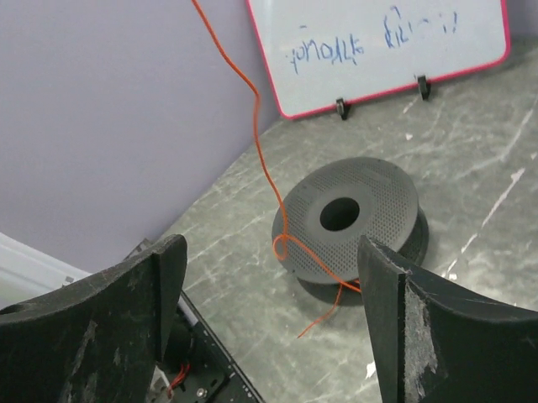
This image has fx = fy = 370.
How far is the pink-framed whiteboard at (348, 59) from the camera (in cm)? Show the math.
Actual span ≈ 42.5 cm
Endpoints: (264, 59), (504, 59)
Apparent span = 504 − 264 = 240 px
Distance = focal length × actual span / apparent span = 370 × 42.5 / 240 = 65.5 cm
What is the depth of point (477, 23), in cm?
56.1
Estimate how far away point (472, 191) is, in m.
0.482
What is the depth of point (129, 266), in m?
0.111
